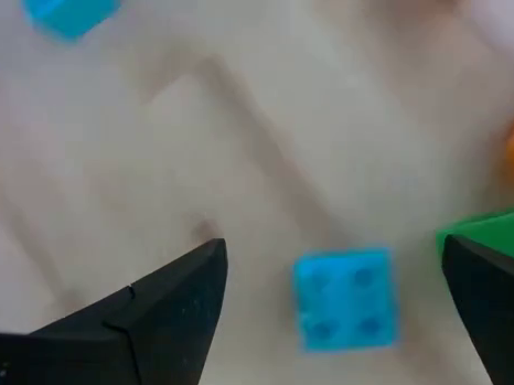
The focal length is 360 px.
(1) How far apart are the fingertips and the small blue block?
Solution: 0.012 m.
